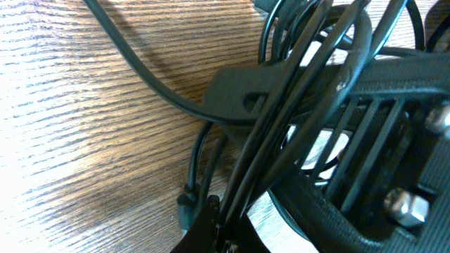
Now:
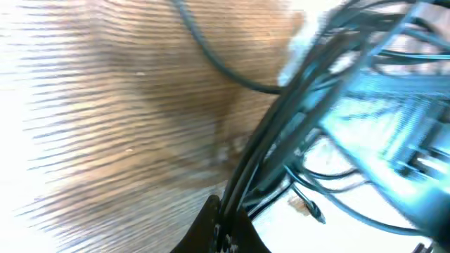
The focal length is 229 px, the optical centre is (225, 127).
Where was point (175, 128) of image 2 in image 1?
[141, 119]
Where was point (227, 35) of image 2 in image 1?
[195, 9]
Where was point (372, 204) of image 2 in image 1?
hidden
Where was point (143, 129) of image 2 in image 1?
[101, 123]
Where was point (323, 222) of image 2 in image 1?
hidden
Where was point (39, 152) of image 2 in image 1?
out of view
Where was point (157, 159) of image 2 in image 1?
[123, 156]
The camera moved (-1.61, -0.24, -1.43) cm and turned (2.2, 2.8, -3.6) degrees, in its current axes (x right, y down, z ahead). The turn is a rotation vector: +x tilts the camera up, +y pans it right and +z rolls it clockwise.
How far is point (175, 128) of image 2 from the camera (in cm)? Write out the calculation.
In image 1: (141, 119)
Lens distortion: small
Without the rotation = (141, 119) rotated by (-2.2, -2.8, 3.6) degrees = (129, 122)
Disparity in x = 129 - 175 = -46 px
Pixels from centre = 129 - 225 = -96 px
Depth = (focal length · move right - pixels from centre · move ahead) / disparity = (229 · (-1.61) - (-96) · (-1.43)) / (-46) = (-368.69 - 137.28) / (-46) = -505.97 / (-46) = 11.0 cm
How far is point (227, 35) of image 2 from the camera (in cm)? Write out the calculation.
In image 1: (195, 9)
Lens distortion: small
Without the rotation = (195, 9) rotated by (-2.2, -2.8, 3.6) degrees = (191, 17)
Disparity in x = 191 - 227 = -36 px
Pixels from centre = 191 - 225 = -34 px
Depth = (focal length · move right - pixels from centre · move ahead) / disparity = (229 · (-1.61) - (-34) · (-1.43)) / (-36) = (-368.69 - 48.62) / (-36) = -417.31 / (-36) = 11.6 cm
